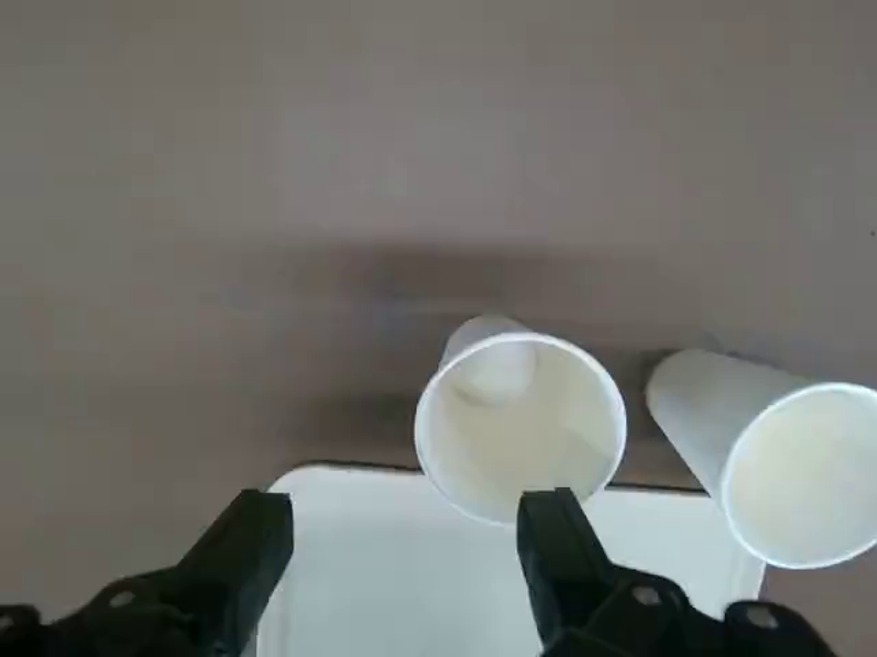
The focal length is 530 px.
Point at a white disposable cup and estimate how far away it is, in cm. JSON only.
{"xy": [777, 444], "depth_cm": 26.6}
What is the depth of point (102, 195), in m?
0.277
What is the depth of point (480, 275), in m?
0.292
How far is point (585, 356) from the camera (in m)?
0.206
